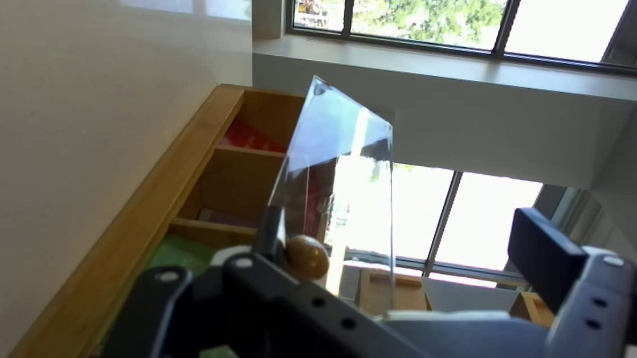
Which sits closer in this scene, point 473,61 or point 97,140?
point 97,140

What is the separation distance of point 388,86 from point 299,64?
469 millimetres

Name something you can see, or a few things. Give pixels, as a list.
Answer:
- round wooden knob (307, 256)
- clear lid (342, 130)

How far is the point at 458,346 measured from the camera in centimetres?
8.7

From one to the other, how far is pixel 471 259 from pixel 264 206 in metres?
3.199

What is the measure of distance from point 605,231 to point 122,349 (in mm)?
2962

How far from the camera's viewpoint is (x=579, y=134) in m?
2.148

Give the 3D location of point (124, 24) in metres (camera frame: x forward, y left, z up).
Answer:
(0.178, 0.083, 0.066)

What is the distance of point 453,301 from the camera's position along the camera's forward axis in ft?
1.868

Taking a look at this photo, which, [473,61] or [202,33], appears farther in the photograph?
[473,61]

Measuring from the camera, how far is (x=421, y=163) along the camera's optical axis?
2.384 metres

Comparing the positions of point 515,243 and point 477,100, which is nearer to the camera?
point 515,243

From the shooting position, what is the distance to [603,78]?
7.235ft

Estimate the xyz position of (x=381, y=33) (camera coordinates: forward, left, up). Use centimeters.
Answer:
(237.7, -36.0, 83.2)

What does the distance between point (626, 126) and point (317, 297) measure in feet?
8.236

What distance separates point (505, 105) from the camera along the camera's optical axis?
2.117 metres

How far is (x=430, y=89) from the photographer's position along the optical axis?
2123 mm

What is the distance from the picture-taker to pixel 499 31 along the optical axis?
226.7cm
